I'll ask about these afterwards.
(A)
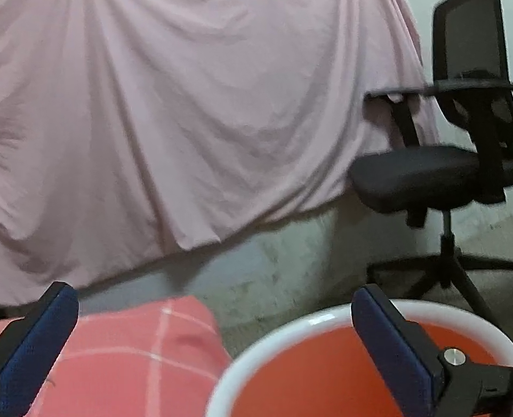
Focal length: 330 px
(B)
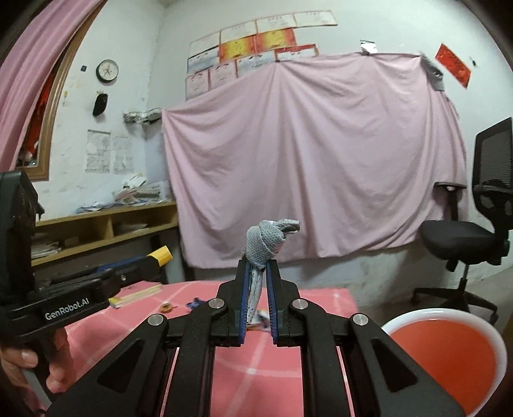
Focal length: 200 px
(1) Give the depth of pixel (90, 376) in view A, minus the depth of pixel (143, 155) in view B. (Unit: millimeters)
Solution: -1083 millimeters
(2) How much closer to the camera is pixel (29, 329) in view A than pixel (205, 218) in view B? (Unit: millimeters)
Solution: 1075 millimeters
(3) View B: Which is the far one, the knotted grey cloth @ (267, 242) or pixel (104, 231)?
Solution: pixel (104, 231)
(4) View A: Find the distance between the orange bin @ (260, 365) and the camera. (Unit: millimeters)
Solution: 304 millimeters
